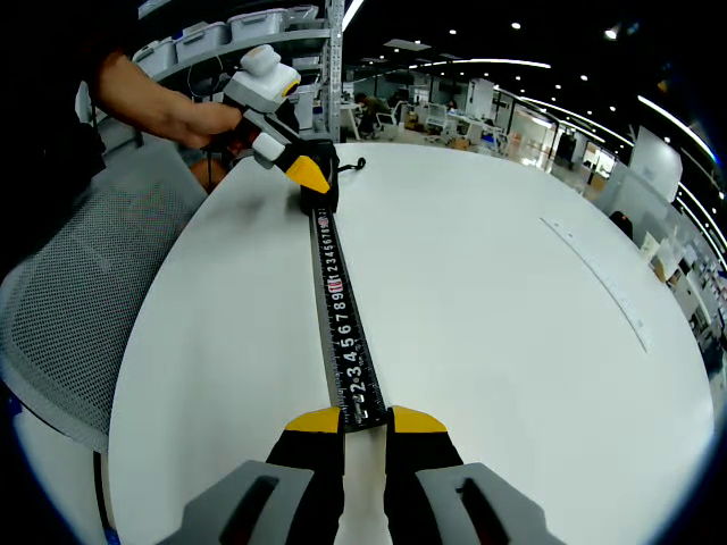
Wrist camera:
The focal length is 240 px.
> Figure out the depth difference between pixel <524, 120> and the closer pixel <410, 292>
3183 mm
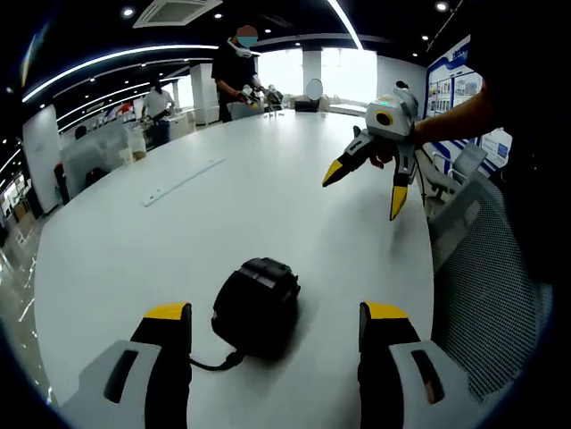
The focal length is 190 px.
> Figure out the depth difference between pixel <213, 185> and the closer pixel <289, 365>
286 mm
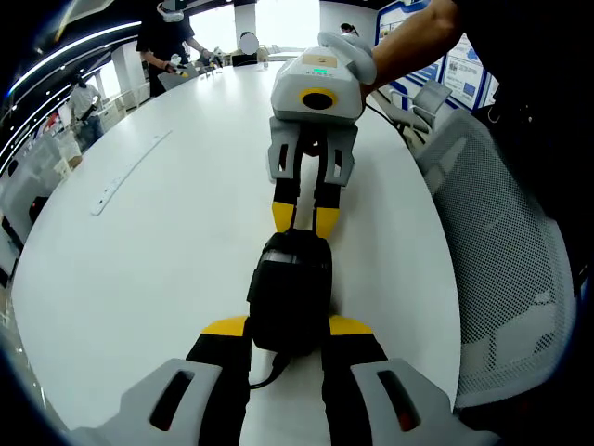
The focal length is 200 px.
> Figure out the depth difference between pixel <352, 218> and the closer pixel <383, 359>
173 mm
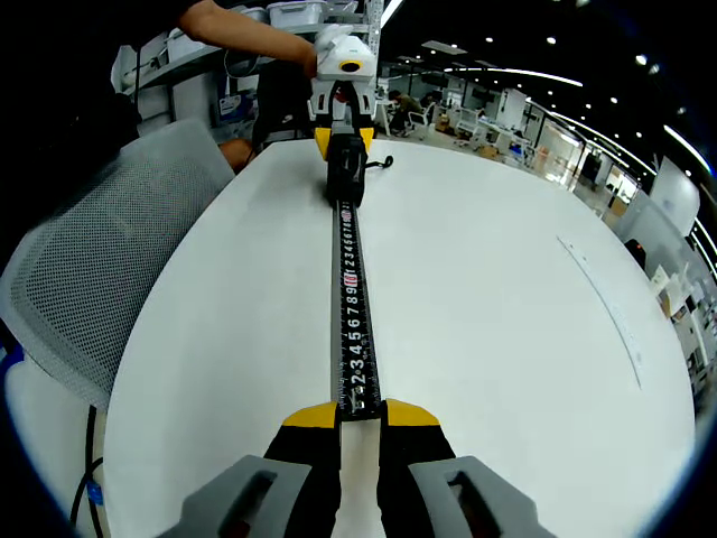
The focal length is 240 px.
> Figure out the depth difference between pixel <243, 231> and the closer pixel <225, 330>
82 mm
